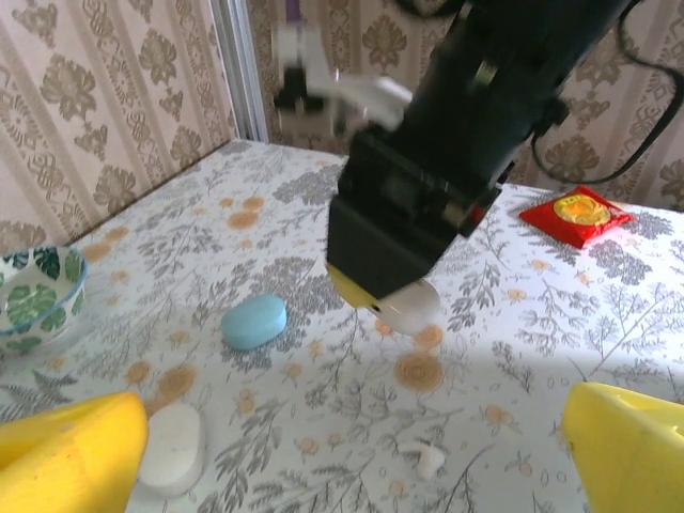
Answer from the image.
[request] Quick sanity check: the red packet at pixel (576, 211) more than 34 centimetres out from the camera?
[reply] yes
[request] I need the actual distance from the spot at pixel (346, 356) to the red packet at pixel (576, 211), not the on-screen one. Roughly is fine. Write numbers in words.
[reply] thirty-three centimetres
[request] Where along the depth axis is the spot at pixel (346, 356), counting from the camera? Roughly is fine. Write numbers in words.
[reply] thirty-six centimetres
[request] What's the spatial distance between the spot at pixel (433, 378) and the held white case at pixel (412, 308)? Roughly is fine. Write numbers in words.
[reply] twelve centimetres
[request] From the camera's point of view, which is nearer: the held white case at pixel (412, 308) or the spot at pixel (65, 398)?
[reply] the held white case at pixel (412, 308)
